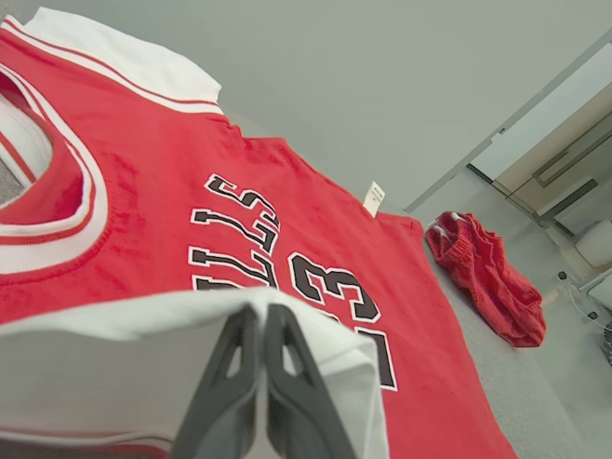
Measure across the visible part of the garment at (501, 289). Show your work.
Actual size: about 18.0 cm
Endpoints: (441, 216), (543, 339)
Apparent size = sqrt((543 - 441)^2 + (339 - 216)^2) = 160 px
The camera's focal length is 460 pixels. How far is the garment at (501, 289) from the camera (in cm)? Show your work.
Depth = focal length * actual size / apparent size = 460 * 18.0 / 160 = 51.8 cm
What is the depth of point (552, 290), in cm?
286.3
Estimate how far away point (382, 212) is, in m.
0.508
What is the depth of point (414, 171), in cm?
95.7
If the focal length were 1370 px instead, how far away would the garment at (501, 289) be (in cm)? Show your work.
Depth = focal length * actual size / apparent size = 1370 * 18.0 / 160 = 154.1 cm
